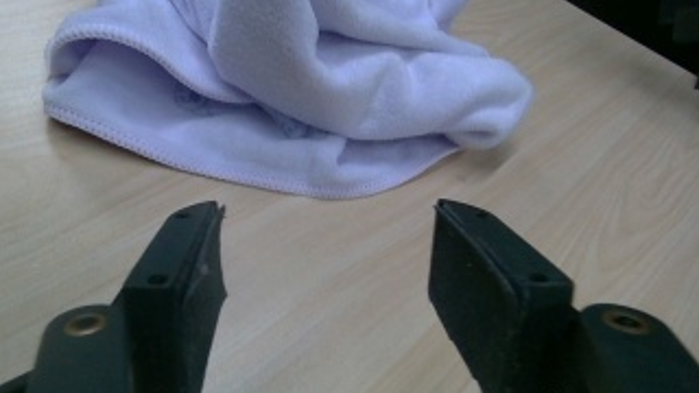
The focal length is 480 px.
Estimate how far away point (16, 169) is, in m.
0.195
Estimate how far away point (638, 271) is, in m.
0.264
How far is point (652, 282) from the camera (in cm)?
26.1
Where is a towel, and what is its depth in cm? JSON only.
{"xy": [263, 62], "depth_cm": 21.2}
